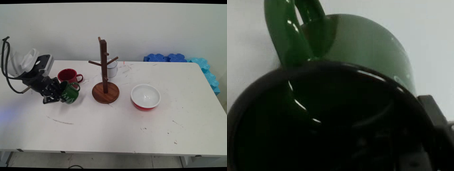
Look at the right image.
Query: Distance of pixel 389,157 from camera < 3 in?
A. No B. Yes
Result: A. No
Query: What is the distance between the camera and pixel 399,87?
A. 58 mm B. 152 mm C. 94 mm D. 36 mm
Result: B. 152 mm
